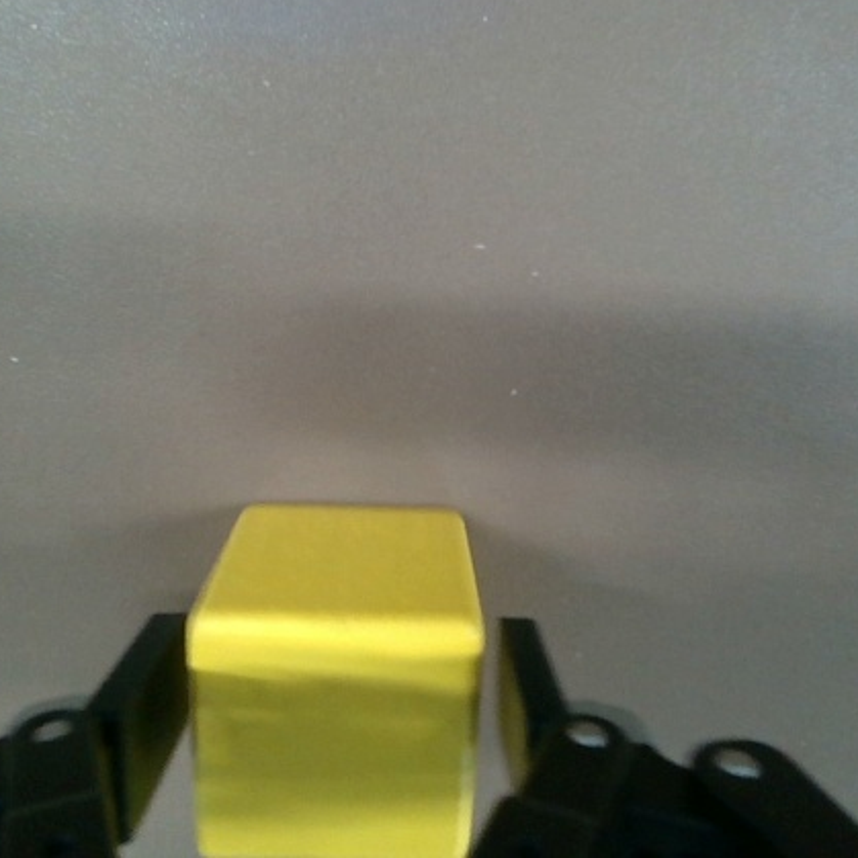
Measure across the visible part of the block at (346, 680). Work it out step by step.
Real size ≈ 4.9 cm
Endpoints: (187, 680), (480, 680)
Size in pixels = 480 - 187 = 293 px
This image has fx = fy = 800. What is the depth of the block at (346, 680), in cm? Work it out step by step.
Depth = focal length · real size / size in pixels = 800 · 4.9 / 293 = 13.4 cm
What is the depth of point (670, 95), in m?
0.159
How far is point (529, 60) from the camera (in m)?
0.157
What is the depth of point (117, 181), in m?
0.161
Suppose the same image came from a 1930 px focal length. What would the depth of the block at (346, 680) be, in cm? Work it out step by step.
Depth = focal length · real size / size in pixels = 1930 · 4.9 / 293 = 32.3 cm
